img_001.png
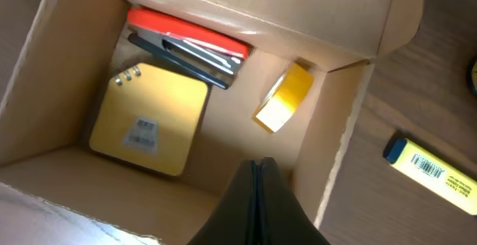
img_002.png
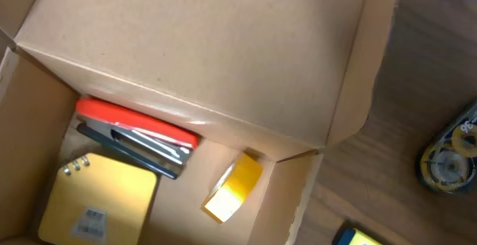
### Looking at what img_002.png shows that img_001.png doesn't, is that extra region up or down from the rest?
up

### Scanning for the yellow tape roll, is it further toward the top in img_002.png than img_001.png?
no

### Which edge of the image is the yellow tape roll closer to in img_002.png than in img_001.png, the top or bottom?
bottom

